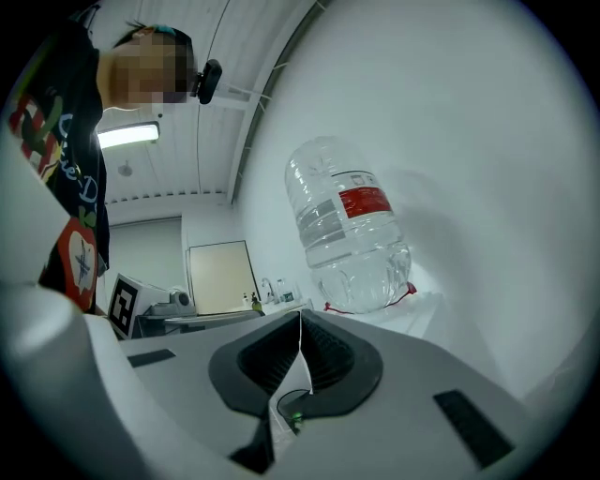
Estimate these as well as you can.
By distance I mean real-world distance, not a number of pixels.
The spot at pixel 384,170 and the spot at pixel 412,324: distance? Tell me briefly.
Roughly 45.2 cm.

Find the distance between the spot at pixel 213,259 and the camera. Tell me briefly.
178.1 cm from the camera.

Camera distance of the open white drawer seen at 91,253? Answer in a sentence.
I don't see any open white drawer in this image.

